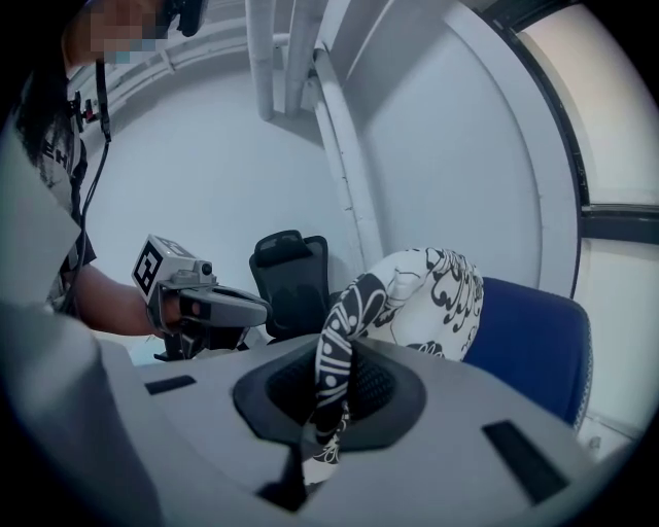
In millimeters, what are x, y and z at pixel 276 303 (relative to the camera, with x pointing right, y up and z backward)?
(-353, -274, -918)

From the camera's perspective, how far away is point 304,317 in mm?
919

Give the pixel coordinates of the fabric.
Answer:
(412, 299)

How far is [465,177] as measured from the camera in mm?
366

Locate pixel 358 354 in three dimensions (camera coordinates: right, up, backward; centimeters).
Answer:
(1.4, -5.2, -7.6)

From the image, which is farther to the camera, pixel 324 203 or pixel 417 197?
pixel 324 203

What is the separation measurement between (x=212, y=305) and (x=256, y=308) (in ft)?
0.162

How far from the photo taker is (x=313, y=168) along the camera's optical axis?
1082 mm

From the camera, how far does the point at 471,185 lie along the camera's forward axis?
0.360 m

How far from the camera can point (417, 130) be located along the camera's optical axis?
457mm

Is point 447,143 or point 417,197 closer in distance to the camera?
point 447,143

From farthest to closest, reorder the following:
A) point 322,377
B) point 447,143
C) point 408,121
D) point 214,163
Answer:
point 214,163, point 408,121, point 447,143, point 322,377

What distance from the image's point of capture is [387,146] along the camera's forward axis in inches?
25.32

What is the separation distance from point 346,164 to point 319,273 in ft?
1.984

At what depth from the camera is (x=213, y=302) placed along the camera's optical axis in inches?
5.54

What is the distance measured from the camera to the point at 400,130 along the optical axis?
533 mm

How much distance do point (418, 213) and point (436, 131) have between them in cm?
33.5

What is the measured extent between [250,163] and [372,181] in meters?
0.864
